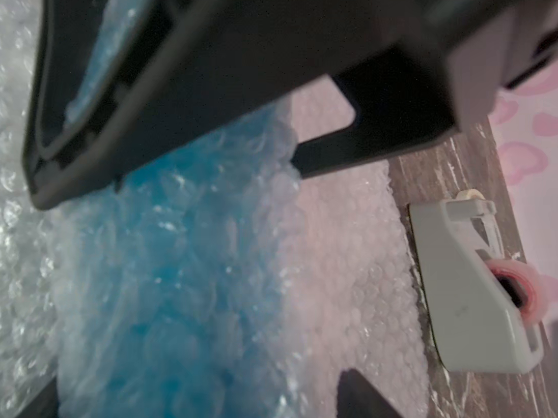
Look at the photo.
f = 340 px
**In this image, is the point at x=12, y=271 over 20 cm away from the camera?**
no

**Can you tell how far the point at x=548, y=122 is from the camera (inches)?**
approx. 21.6 in

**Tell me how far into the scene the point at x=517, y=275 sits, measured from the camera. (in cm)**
approx. 27.7 cm

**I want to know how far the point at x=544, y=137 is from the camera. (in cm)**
approx. 55.1 cm

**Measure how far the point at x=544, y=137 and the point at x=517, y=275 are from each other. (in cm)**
approx. 36.2 cm

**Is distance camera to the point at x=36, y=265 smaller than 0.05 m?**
no

